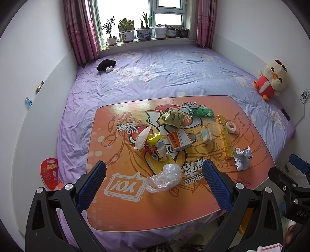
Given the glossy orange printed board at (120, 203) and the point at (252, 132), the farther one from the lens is the point at (252, 132).
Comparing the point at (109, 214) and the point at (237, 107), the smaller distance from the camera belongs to the point at (109, 214).
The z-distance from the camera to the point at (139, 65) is 1162 millimeters.
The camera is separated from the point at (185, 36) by 1466 millimeters.
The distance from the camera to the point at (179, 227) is 331 millimeters.
